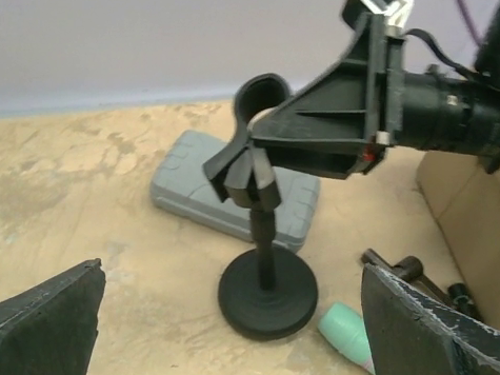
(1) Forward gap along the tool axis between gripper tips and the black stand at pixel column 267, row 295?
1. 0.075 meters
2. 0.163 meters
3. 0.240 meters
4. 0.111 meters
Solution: 2.
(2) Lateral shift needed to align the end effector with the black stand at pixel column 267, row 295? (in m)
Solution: right 0.019 meters
